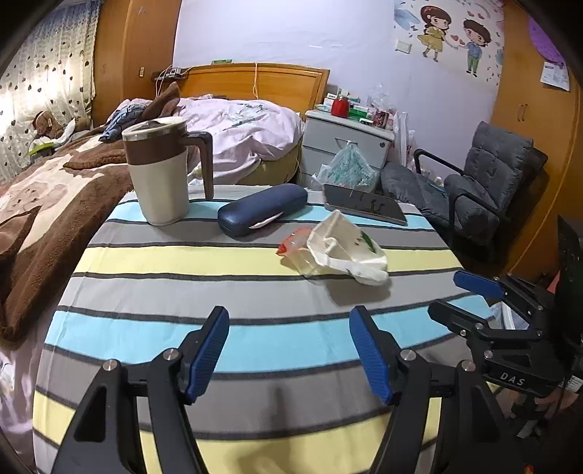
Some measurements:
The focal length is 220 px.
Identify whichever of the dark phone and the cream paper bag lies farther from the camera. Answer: dark phone
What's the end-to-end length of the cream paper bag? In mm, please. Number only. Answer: 95
